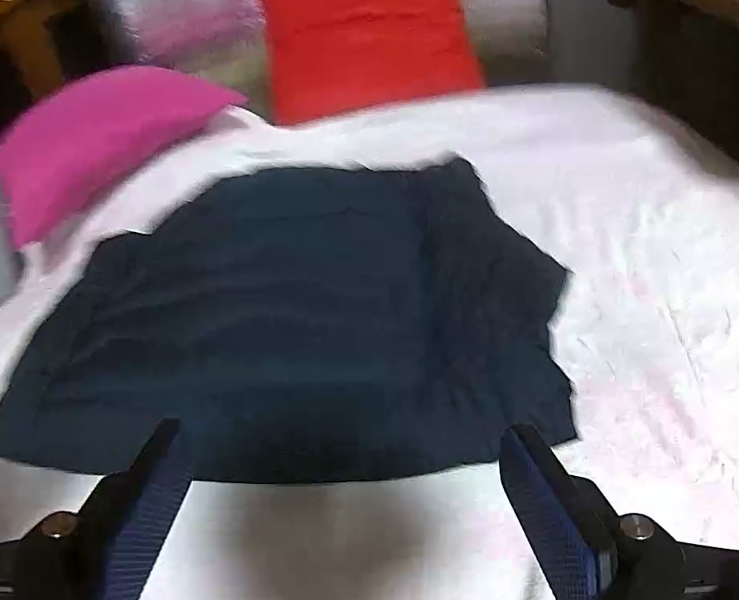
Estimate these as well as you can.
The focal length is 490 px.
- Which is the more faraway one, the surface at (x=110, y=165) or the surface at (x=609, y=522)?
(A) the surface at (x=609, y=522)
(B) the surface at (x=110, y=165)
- B
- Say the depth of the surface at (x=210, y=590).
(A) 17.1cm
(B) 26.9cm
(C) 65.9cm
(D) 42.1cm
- B
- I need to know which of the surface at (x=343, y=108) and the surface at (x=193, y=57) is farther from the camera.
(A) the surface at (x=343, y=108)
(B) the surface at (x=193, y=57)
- B
